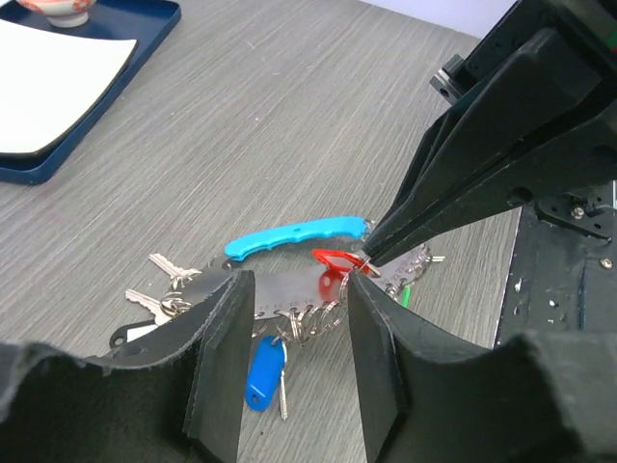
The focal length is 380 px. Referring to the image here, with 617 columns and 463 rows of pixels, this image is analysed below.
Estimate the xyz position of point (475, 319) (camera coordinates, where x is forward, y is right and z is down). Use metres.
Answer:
(0.294, 0.130, 0.067)

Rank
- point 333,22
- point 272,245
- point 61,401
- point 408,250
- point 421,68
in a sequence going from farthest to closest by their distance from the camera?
point 333,22, point 421,68, point 272,245, point 408,250, point 61,401

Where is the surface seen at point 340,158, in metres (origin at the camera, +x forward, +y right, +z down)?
(0.390, 0.032, -0.077)

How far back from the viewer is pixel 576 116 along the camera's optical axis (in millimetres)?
116

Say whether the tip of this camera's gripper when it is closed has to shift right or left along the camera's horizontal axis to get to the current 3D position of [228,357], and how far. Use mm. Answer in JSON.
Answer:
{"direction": "left", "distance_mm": 17}

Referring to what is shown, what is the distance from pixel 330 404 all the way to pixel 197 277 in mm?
134

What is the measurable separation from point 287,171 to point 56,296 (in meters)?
0.22

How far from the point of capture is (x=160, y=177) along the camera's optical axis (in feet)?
1.16

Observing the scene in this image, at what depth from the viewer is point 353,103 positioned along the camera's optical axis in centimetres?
45.2

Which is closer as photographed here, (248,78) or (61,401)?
(61,401)

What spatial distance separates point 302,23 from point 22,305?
0.51 metres

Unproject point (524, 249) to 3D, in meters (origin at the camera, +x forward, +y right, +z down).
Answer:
(0.341, 0.195, 0.014)

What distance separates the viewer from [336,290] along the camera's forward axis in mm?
226

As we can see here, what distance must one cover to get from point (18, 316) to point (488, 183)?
1.003 feet

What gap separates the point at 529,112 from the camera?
118 millimetres

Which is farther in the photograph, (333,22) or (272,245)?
(333,22)

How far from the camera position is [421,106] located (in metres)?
0.46

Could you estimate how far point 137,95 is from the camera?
16.72 inches

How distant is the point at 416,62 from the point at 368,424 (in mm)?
529

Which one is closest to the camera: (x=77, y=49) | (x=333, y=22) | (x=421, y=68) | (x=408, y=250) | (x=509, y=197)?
(x=509, y=197)

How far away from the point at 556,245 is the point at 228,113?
1.173 ft

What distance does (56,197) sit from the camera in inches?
12.89

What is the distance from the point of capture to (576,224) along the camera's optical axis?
35.6cm

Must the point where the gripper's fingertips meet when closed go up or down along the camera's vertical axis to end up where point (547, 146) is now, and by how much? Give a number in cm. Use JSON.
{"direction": "up", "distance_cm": 4.7}

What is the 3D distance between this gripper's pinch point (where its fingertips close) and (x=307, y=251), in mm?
168

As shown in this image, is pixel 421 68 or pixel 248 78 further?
pixel 421 68

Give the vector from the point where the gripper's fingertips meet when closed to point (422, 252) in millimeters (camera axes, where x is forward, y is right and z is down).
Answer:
(98, 77, -6)
